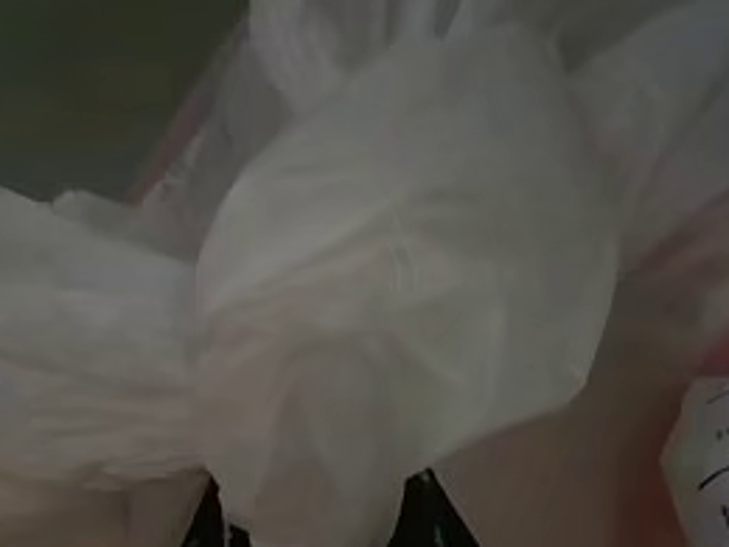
- At what distance from the camera does the knotted white plastic bag at (407, 256) appear in millimetres? Answer in a sentence.
- From where the picture was taken, the knotted white plastic bag at (407, 256) is about 87 mm away.
- What's the distance between the surface at (354, 234) and the knotted white plastic bag at (407, 256) in millimetres? Answer in a sentence.
- The 3D distance between the surface at (354, 234) and the knotted white plastic bag at (407, 256) comes to 4 mm.
- The surface at (12, 385): less than 220 mm from camera? Yes or no?
- yes
- Is the surface at (354, 234) or is the surface at (337, 35) the farther one from the camera? Answer in a sentence.
- Out of the surface at (354, 234) and the surface at (337, 35), the one further from the camera is the surface at (337, 35).
- Would you say the surface at (270, 298) lies more than 38 mm from where the camera is? Yes or no?
- yes
- Depth estimate for the surface at (259, 321), please. Report lengths in millimetres. Answer in a sentence.
- The range from the camera to the surface at (259, 321) is 85 mm.
- The surface at (239, 206) closer than 200 mm to the lens? Yes or no?
- yes
